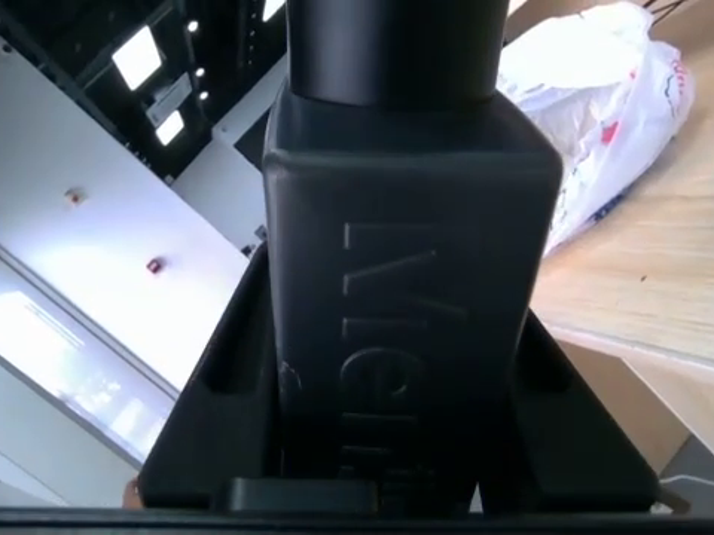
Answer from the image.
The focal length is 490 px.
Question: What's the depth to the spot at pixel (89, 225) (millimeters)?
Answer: The camera is 3201 millimeters from the spot at pixel (89, 225).

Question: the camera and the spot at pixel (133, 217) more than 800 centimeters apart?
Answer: Nope.

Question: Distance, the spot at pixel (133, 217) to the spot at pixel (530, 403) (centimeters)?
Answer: About 355.2 centimeters apart.

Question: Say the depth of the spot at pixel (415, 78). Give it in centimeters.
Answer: About 6.2 centimeters from the camera.

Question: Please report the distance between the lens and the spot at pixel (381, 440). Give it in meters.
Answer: 0.080 meters from the camera.

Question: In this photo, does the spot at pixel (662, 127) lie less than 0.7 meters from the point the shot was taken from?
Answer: Yep.

